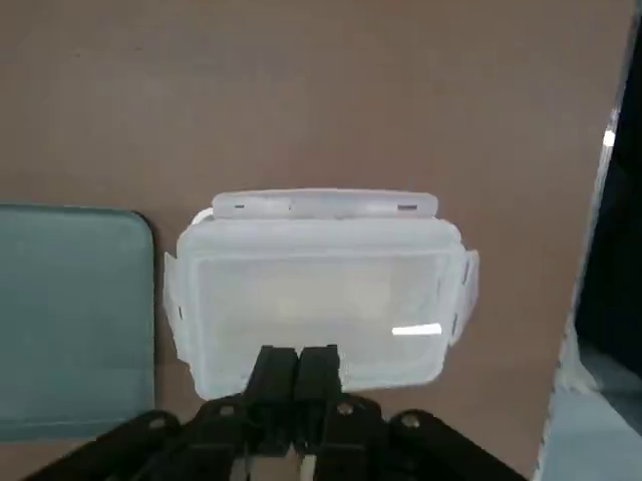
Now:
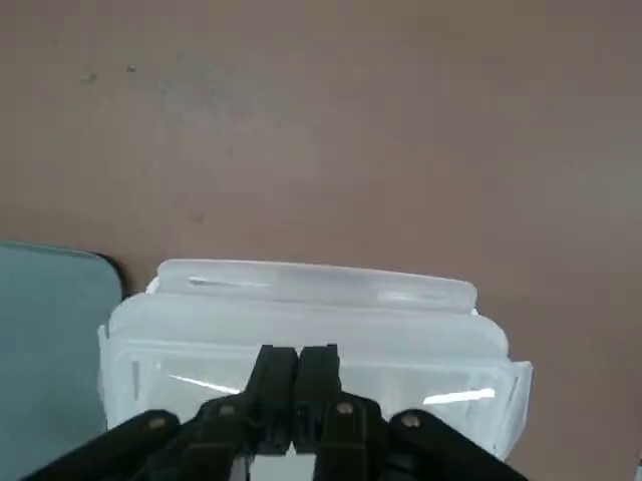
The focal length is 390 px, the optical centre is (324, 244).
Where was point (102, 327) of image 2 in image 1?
[140, 270]
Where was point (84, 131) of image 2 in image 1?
[101, 106]
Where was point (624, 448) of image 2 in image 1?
[550, 326]
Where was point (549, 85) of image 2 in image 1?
[482, 44]
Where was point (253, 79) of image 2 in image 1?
[242, 52]
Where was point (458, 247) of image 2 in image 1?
[420, 181]
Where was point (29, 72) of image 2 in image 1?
[45, 56]
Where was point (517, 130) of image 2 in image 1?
[459, 83]
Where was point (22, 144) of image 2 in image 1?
[47, 121]
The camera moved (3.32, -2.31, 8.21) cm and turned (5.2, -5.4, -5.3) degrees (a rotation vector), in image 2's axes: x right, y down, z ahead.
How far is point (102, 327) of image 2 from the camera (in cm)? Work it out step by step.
Match in image 1: (140, 270)
Lens distortion: small
With the camera's turn undone = (140, 270) rotated by (-5.2, 5.4, 5.3) degrees = (179, 289)
Parallax in x = 179 - 102 = 77 px
Pixels from centre = 179 - 324 = -145 px
Depth = (focal length * move right - pixels from centre * move ahead) / parallax = (390 * 3.32 - (-145) * 8.21) / 77 = (1294.8 - (-1190.45)) / 77 = 2485.25 / 77 = 32.3 cm
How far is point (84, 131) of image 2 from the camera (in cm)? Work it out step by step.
Match in image 1: (101, 106)
Lens distortion: small
With the camera's turn undone = (101, 106) rotated by (-5.2, 5.4, 5.3) degrees = (164, 133)
Parallax in x = 164 - 84 = 80 px
Pixels from centre = 164 - 324 = -160 px
Depth = (focal length * move right - pixels from centre * move ahead) / parallax = (390 * 3.32 - (-160) * 8.21) / 80 = (1294.8 - (-1313.6)) / 80 = 2608.4 / 80 = 32.6 cm
